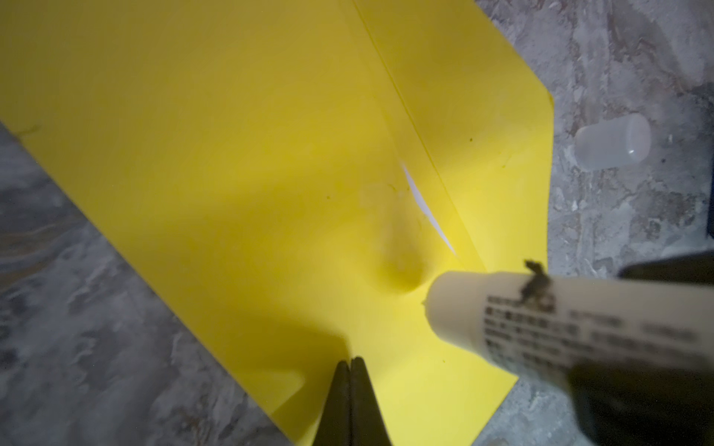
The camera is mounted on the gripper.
From where the camera stands, is pixel x=421, y=53 or pixel x=495, y=217 closer?
Answer: Pixel x=421, y=53
What's the depth to pixel x=619, y=87 in cm?
Answer: 17.2cm
How far from the camera would you say pixel x=256, y=157 is in cm?
Answer: 8.3cm
Pixel x=178, y=320 — depth in cm?
Answer: 7.8cm
Please report the distance between the lens and pixel x=294, y=307. (Unit: cm)
Answer: 9.0cm
If I'm looking through this camera, how far away is pixel x=348, y=87 in cm?
Answer: 9.5cm
